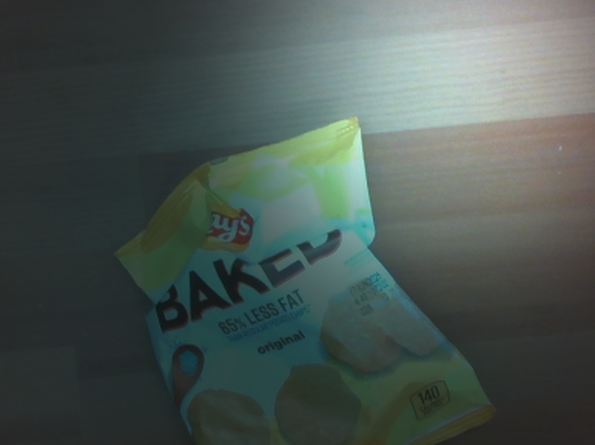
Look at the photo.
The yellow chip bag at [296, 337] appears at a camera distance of forty-three centimetres.
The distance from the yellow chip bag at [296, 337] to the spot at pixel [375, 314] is four centimetres.
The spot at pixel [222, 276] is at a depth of forty-three centimetres.
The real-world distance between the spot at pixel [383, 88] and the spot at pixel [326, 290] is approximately eleven centimetres.
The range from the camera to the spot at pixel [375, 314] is forty-four centimetres.
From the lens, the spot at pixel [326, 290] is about forty-three centimetres away.
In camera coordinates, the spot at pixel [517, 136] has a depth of forty-seven centimetres.
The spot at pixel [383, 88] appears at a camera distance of forty-seven centimetres.
